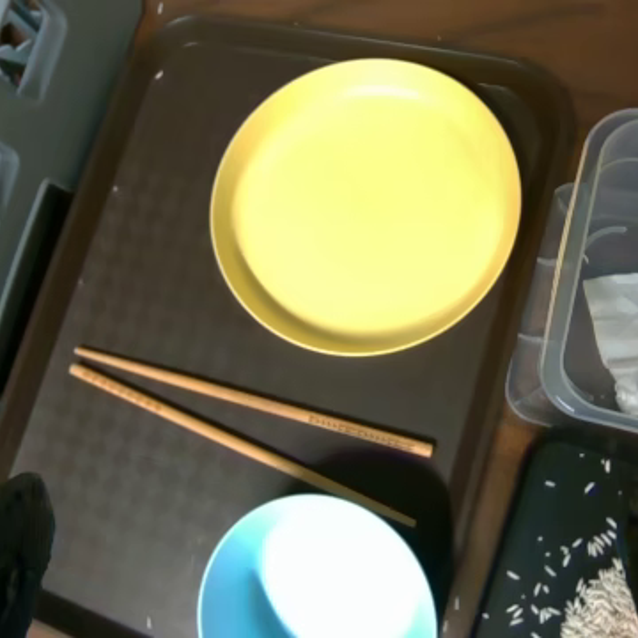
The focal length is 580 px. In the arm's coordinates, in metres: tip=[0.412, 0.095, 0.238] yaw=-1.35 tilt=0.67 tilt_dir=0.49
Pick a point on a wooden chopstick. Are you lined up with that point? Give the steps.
Wooden chopstick: at (406, 443)
Where the gripper would land, going straight down: (418, 466)
Gap right in the picture: about -0.007 m
Gap up in the picture: about 0.012 m
Picture right, in the arm's axes = (cos(yaw), sin(yaw)) = (cos(-1.35), sin(-1.35)) = (0.219, -0.976)
Picture up, in the arm's axes = (-sin(yaw), cos(yaw)) = (0.976, 0.219)
Move = gap right * picture right + gap up * picture up = -0.007 * (0.219, -0.976) + 0.012 * (0.976, 0.219) = (0.010, 0.009) m
New position = tip + move = (0.412, 0.095) + (0.010, 0.009) = (0.422, 0.104) m
Length of the move = sqrt(0.010^2 + 0.009^2) = 0.013 m
Lined up (within 0.02 m)? 0.013 < 0.02, so yes
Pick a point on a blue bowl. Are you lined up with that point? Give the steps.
Blue bowl: at (268, 599)
Where the gripper would land, going straight down: (418, 466)
Gap right in the picture: about -0.086 m
Gap up in the picture: about -0.075 m
Picture right, in the arm's axes = (cos(yaw), sin(yaw)) = (cos(-1.35), sin(-1.35)) = (0.219, -0.976)
Picture up, in the arm's axes = (-sin(yaw), cos(yaw)) = (0.976, 0.219)
Move = gap right * picture right + gap up * picture up = -0.086 * (0.219, -0.976) + (-0.075) * (0.976, 0.219) = (-0.092, 0.068) m
New position = tip + move = (0.412, 0.095) + (-0.092, 0.068) = (0.320, 0.163) m
Length of the move = sqrt((-0.092)^2 + 0.068^2) = 0.114 m
Lined up (within 0.02 m)? 0.114 >= 0.02, so no
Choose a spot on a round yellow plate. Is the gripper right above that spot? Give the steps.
Round yellow plate: at (365, 197)
Where the gripper would land, going straight down: (418, 466)
Gap right in the picture: about -0.028 m
Gap up in the picture: about 0.163 m
Picture right, in the arm's axes = (cos(yaw), sin(yaw)) = (cos(-1.35), sin(-1.35)) = (0.219, -0.976)
Picture up, in the arm's axes = (-sin(yaw), cos(yaw)) = (0.976, 0.219)
Move = gap right * picture right + gap up * picture up = -0.028 * (0.219, -0.976) + 0.163 * (0.976, 0.219) = (0.153, 0.063) m
New position = tip + move = (0.412, 0.095) + (0.153, 0.063) = (0.565, 0.158) m
Length of the move = sqrt(0.153^2 + 0.063^2) = 0.165 m
Lined up (within 0.02 m)? 0.165 >= 0.02, so no
